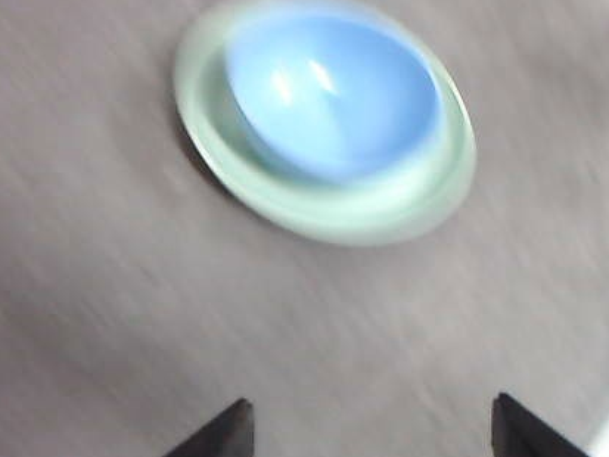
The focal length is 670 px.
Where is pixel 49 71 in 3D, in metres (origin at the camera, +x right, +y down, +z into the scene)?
(-0.155, -0.096, 0.435)

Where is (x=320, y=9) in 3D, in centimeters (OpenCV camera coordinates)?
(1.2, -14.7, 46.0)

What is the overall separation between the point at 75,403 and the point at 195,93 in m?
0.199

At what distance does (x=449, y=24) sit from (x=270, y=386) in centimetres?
34.8

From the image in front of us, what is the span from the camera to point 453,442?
38.0 cm

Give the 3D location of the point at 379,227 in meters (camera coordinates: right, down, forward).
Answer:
(0.049, -0.001, 0.433)

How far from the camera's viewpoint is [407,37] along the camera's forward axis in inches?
21.19

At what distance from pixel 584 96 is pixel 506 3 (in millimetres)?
111

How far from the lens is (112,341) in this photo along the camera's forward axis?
0.360 m

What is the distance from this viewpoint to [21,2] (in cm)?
45.6

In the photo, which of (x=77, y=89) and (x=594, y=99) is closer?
(x=77, y=89)

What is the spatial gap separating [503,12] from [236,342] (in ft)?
1.283

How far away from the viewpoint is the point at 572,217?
48.9 centimetres

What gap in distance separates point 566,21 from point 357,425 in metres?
0.435

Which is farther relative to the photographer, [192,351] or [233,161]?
[233,161]

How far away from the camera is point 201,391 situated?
0.359m

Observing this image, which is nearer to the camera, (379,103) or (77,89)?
(77,89)

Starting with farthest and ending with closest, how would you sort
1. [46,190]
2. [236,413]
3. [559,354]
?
[559,354]
[46,190]
[236,413]

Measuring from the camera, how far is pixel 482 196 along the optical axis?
0.478 metres

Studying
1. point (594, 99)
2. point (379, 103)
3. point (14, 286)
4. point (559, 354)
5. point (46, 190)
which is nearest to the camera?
point (14, 286)

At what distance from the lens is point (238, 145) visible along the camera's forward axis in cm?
43.7

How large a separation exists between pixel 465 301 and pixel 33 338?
0.829 feet

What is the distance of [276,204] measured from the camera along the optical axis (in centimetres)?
42.1
